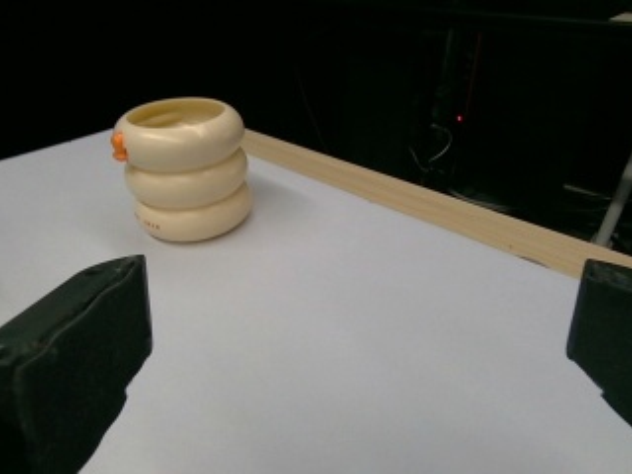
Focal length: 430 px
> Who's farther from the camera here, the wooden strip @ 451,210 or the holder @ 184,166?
My answer is the wooden strip.
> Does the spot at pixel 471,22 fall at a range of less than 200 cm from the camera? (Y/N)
Y
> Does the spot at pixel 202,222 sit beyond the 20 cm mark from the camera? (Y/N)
Y
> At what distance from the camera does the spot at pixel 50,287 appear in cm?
Roughly 32.1 cm from the viewpoint.
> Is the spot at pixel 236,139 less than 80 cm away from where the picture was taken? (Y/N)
Y
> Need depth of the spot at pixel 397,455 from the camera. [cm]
About 20.6 cm.
